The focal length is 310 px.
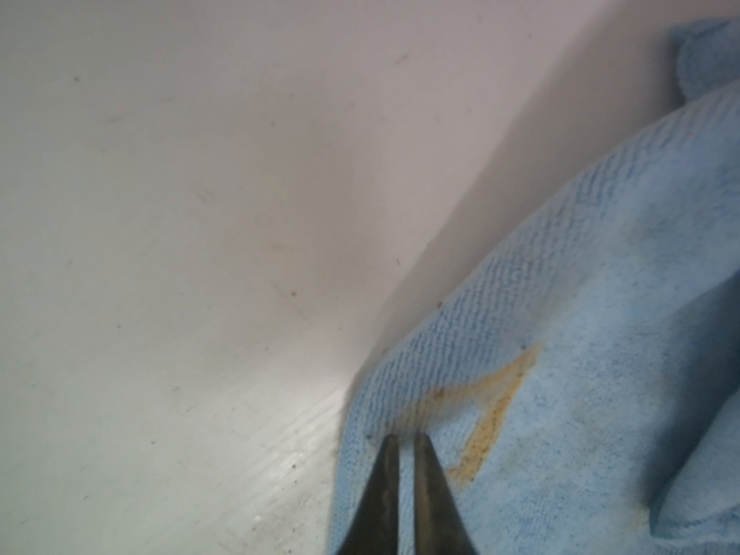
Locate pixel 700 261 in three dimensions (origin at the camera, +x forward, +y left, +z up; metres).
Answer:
(0.078, -0.093, 0.004)

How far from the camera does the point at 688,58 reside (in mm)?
78

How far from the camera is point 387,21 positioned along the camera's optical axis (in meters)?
0.080

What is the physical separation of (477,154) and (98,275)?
0.369 ft

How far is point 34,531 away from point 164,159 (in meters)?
0.128

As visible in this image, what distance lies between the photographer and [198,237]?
9.4 cm

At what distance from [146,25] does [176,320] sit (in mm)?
71

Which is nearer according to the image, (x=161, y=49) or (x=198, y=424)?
(x=161, y=49)

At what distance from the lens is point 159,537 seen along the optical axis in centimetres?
12.2

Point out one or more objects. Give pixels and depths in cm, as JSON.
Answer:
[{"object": "blue cloth", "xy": [627, 336], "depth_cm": 9.5}]

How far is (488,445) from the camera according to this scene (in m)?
0.108

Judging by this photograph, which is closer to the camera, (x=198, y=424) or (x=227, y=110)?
(x=227, y=110)

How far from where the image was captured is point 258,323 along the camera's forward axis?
101 mm

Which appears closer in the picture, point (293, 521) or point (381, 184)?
point (381, 184)

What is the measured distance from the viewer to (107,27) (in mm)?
80

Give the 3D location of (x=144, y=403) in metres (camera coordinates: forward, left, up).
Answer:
(0.107, 0.070, -0.037)

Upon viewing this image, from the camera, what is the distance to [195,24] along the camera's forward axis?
80mm
